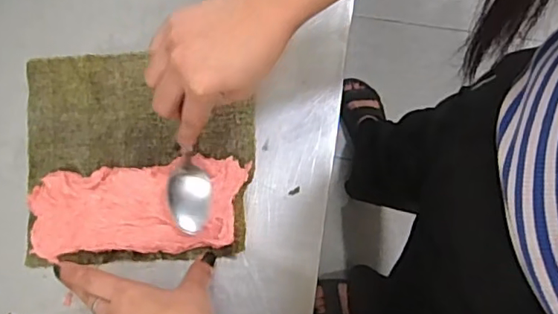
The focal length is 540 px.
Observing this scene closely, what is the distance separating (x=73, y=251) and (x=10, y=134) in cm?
12.9

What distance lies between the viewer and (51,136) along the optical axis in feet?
1.556

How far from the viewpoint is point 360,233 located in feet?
4.113

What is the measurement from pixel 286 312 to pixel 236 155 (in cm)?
13.7

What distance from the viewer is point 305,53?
50.3cm

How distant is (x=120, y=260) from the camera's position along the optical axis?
1.477ft

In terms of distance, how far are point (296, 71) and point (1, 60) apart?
0.929 feet

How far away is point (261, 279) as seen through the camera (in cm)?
44.9

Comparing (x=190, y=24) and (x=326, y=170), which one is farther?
(x=326, y=170)

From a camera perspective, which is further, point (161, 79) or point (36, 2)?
point (36, 2)

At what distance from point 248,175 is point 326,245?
81.2cm

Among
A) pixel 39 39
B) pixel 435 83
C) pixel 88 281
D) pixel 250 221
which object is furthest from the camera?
pixel 435 83

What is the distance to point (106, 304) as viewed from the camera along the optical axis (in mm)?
391

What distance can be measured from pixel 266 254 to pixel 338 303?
76.6 cm

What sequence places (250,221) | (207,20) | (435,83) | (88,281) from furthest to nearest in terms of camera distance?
(435,83) → (250,221) → (88,281) → (207,20)

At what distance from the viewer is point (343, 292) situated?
1.118 metres

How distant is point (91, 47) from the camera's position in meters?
0.503

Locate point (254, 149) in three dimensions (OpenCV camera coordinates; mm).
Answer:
(-22, -7, 481)

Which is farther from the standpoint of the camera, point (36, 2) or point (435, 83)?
point (435, 83)

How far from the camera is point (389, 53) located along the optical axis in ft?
4.531

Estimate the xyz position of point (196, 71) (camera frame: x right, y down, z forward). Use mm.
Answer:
(-55, -57, 358)

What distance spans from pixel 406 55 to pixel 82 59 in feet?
3.460

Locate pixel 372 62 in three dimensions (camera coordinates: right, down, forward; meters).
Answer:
(0.231, -0.235, 1.364)
